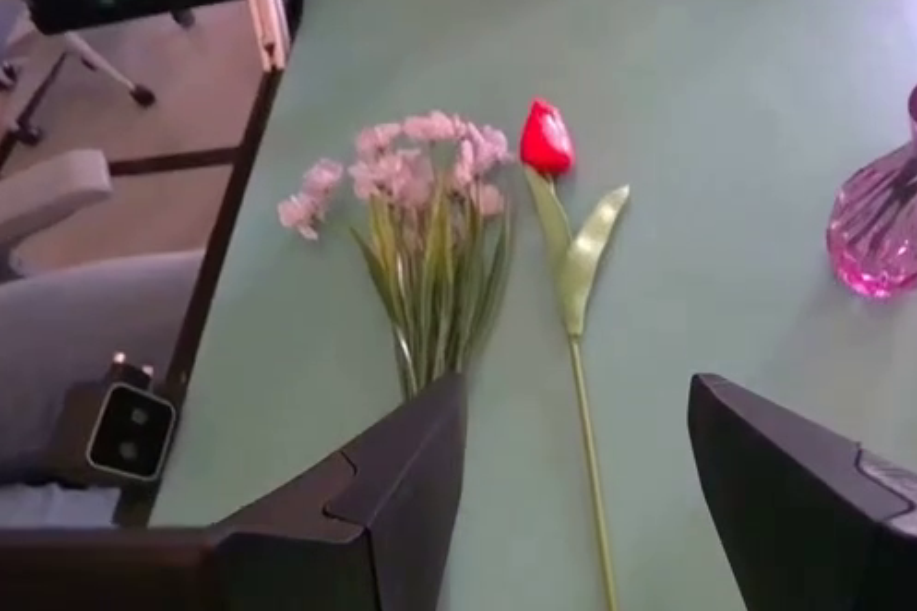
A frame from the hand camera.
The distance separating the white spray from the fingertips is 27.3 centimetres.
To be level with the red tulip, the gripper must still advance 28.2 centimetres.
With the gripper as reference, the pink vase sits to the right.
